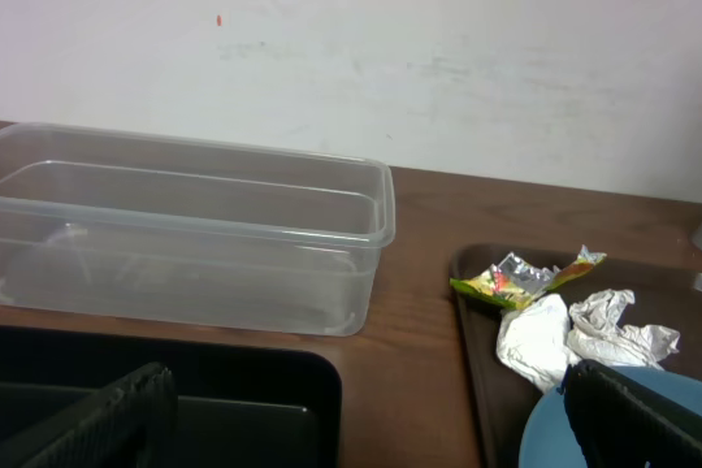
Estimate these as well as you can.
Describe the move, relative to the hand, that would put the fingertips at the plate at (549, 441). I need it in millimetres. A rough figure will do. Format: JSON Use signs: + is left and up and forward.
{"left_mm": -100, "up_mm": -130, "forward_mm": 85}
